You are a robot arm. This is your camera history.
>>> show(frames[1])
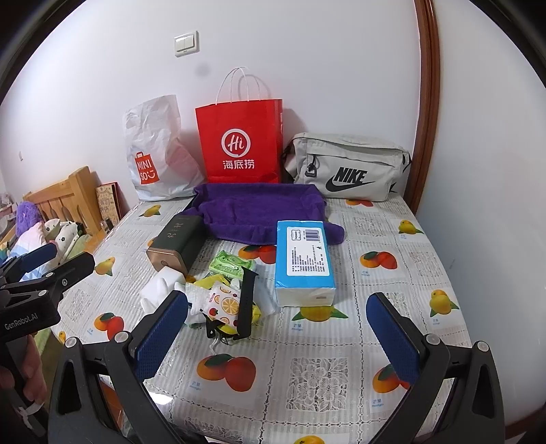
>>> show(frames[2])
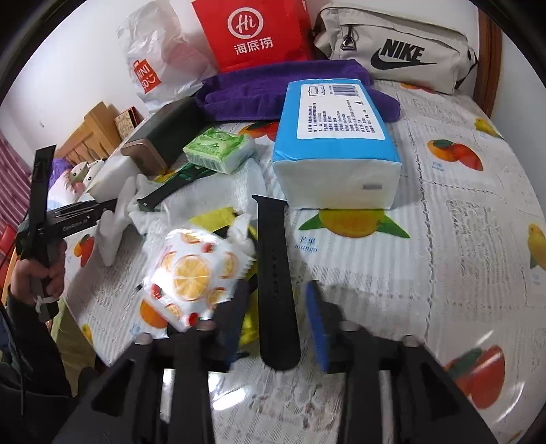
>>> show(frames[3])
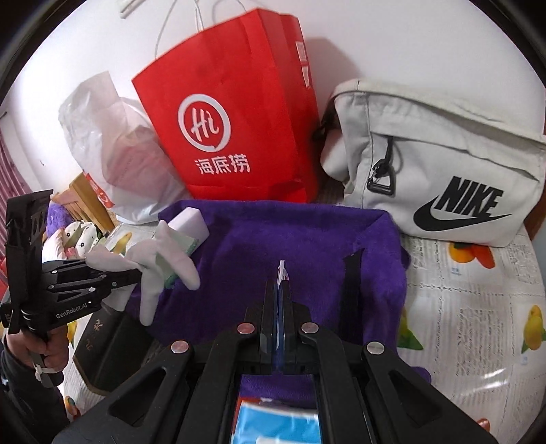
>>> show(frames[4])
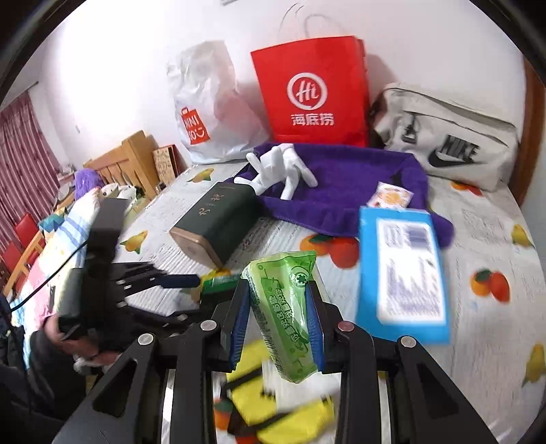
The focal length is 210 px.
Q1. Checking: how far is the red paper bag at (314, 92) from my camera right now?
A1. 35.4 cm

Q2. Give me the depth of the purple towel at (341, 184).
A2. 36.1 cm

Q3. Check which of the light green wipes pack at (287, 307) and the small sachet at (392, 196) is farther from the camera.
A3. The small sachet

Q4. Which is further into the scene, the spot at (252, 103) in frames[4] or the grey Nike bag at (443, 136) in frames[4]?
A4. The spot at (252, 103) in frames[4]

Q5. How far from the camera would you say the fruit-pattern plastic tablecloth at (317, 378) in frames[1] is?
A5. 22.3 cm

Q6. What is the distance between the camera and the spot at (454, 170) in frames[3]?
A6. 15.0 cm

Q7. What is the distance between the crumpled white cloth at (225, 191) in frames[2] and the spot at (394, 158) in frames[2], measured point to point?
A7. 15.9 cm

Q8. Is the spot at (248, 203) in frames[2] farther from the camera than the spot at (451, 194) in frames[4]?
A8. No

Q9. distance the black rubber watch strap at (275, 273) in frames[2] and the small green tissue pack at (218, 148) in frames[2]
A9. 15.2 cm

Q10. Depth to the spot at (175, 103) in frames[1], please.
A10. 46.7 cm

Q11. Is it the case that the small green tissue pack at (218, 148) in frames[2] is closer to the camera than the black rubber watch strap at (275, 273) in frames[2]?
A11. No

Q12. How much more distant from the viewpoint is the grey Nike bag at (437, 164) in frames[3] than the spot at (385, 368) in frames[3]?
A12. 10.5 cm

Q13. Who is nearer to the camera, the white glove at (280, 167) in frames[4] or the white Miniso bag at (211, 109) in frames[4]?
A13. The white glove

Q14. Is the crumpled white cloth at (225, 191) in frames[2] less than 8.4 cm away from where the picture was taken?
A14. No

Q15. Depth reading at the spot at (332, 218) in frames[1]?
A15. 51.7 cm

